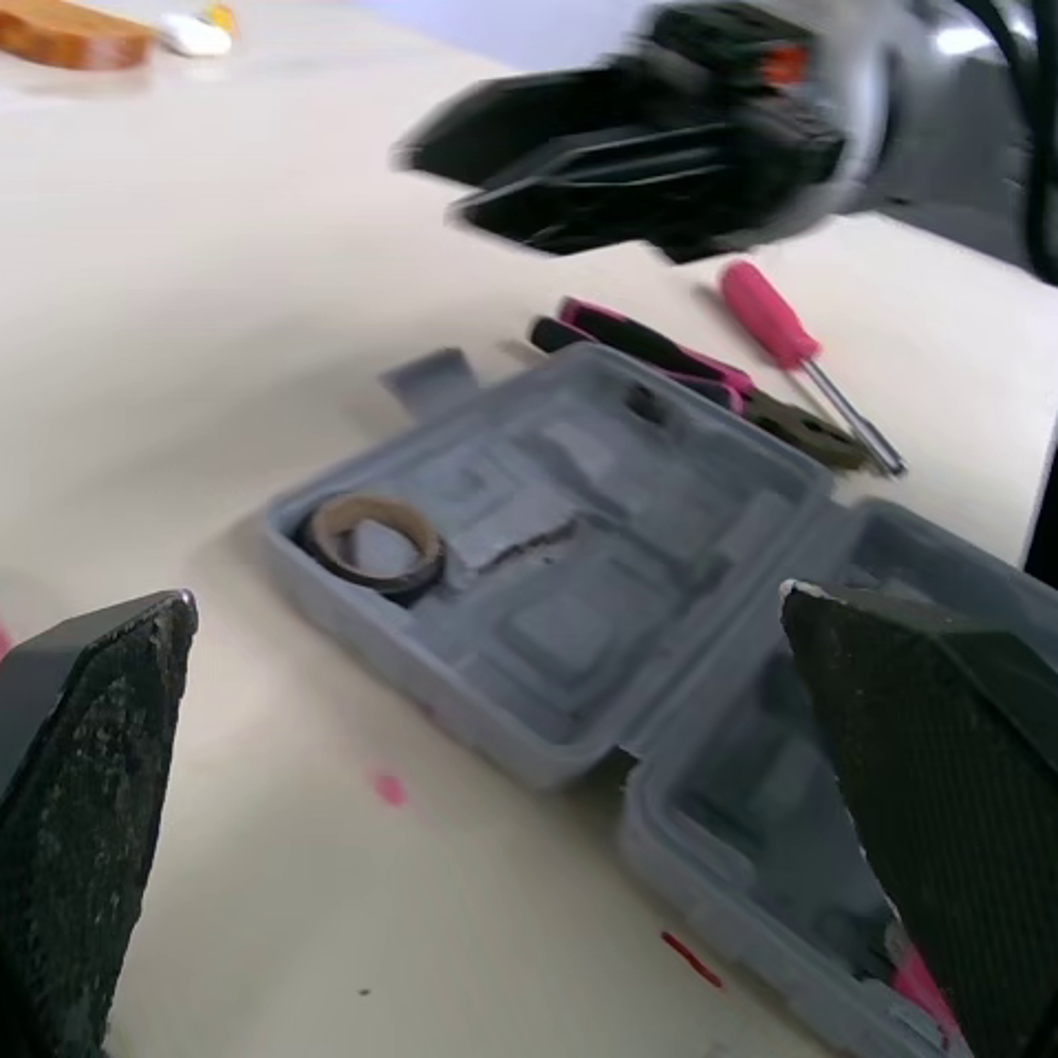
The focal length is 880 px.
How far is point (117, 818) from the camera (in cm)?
7.7
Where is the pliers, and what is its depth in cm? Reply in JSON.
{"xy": [580, 320], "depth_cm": 41.3}
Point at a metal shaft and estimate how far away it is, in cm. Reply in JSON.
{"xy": [865, 430], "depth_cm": 39.0}
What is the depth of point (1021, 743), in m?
0.064
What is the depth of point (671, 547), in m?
0.293
